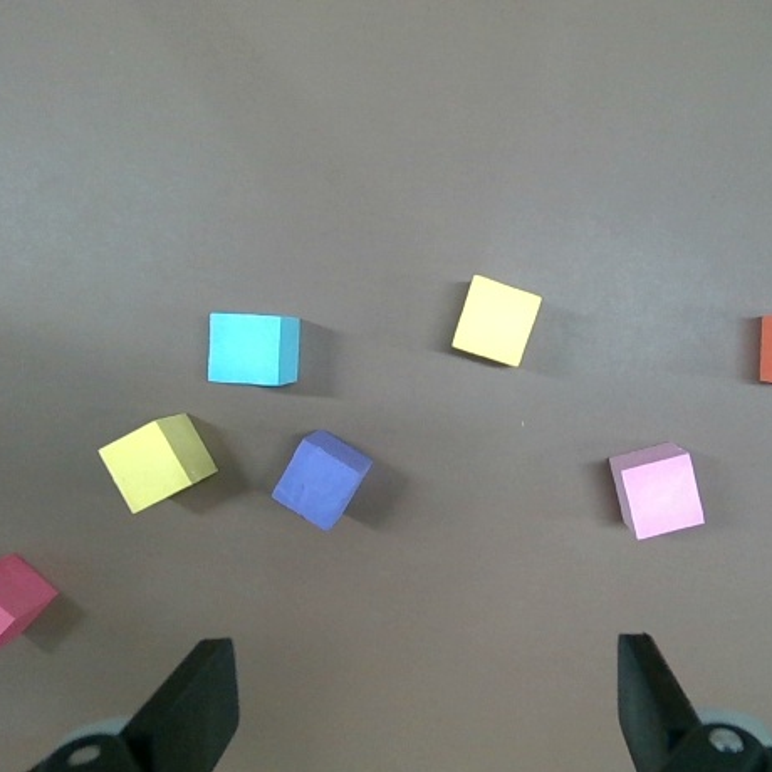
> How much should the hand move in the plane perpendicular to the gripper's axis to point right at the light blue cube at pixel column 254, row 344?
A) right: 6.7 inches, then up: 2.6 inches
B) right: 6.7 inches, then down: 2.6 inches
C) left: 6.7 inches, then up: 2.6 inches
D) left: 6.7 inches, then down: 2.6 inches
C
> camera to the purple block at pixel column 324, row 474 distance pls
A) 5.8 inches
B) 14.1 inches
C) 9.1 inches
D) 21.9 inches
D
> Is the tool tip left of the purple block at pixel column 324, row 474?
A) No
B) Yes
A
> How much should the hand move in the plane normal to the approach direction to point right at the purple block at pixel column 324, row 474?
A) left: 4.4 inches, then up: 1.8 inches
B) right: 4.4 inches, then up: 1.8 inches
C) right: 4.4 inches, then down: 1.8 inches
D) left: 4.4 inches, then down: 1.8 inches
D
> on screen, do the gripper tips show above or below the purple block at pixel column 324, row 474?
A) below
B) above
A
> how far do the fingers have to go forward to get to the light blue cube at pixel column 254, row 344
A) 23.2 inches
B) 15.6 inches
B
